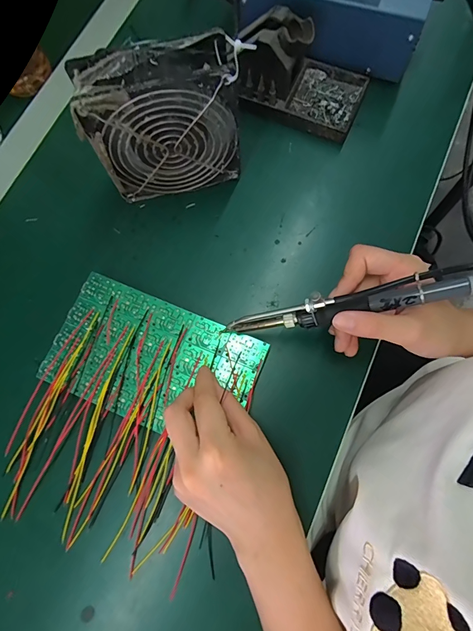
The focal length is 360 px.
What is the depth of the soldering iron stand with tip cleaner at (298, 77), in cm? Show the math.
Endpoints: (239, 36), (367, 87)
Actual size ≈ 13.7 cm
Apparent size = √((367 − 239)² + (87 − 36)²) = 138 px
Depth = focal length × actual size / apparent size = 360 × 13.7 / 138 = 35.7 cm
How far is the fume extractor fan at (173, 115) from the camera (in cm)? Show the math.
Endpoints: (70, 114), (236, 114)
Actual size ≈ 14.3 cm
Apparent size = 236 − 70 = 166 px
Depth = focal length × actual size / apparent size = 360 × 14.3 / 166 = 31.0 cm
